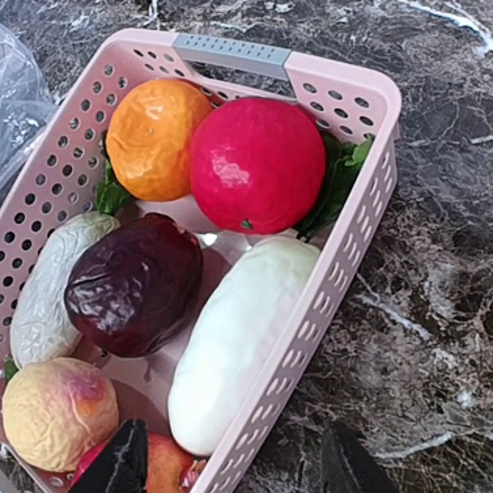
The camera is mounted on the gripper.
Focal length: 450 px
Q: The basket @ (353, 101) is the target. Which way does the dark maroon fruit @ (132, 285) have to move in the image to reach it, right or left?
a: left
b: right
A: b
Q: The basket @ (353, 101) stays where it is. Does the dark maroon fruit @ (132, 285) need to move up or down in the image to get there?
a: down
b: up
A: b
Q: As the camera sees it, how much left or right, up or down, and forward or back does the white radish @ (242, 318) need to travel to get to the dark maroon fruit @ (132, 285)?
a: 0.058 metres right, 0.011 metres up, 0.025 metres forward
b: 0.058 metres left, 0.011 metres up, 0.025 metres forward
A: b
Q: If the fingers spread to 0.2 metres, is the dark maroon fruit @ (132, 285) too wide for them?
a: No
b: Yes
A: a
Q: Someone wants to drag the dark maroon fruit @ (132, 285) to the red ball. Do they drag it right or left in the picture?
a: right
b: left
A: a
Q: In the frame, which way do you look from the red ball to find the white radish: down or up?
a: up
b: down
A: b
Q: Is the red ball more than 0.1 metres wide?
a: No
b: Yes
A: a
